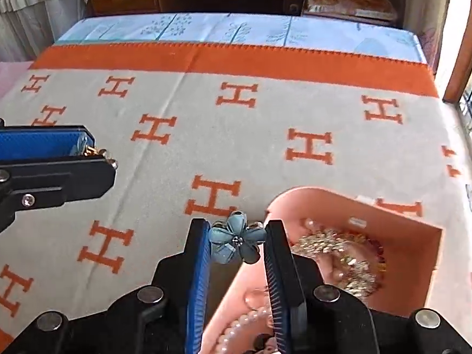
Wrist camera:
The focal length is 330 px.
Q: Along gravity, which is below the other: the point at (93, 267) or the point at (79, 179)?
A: point at (93, 267)
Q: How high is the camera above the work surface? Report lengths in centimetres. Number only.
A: 25.6
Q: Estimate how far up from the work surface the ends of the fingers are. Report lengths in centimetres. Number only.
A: 13.6
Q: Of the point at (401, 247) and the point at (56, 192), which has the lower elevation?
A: point at (401, 247)
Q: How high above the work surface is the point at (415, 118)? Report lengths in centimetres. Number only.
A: 0.0
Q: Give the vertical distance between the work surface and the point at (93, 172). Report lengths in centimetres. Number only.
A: 16.6
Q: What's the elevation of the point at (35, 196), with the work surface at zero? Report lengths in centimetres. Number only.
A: 17.7
